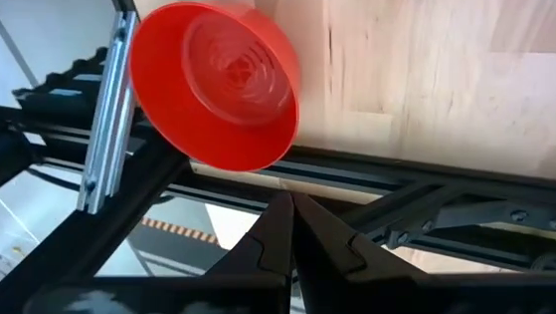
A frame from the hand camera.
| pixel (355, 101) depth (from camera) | 22 cm |
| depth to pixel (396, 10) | 18 cm |
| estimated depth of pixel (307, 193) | 28 cm |
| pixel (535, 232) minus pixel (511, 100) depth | 4 cm |
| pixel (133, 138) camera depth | 29 cm |
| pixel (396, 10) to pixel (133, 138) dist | 23 cm |
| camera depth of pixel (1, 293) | 18 cm |
